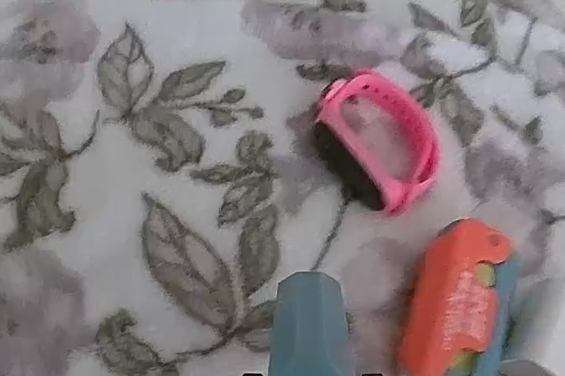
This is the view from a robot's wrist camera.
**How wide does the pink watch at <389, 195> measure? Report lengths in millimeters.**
Roughly 62 mm

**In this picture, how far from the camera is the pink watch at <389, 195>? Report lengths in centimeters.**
Roughly 20.4 cm

